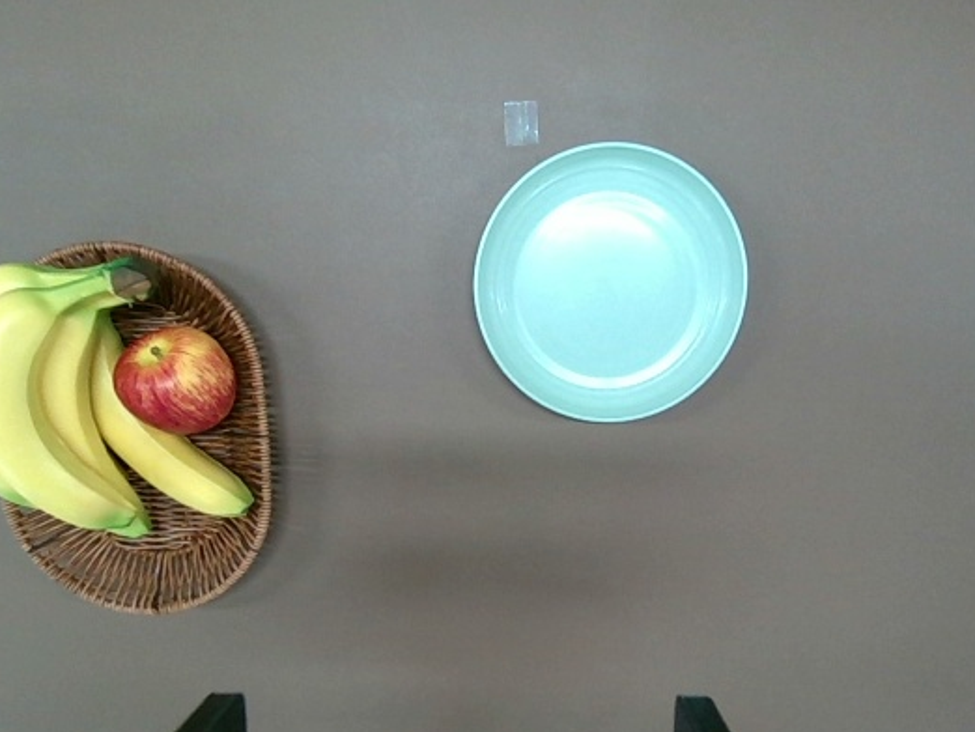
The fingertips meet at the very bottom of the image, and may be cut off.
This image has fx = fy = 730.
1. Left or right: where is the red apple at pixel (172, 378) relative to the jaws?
left
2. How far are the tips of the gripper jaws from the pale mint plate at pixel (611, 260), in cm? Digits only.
42.7
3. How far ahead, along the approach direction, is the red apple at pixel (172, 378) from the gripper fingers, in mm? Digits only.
329
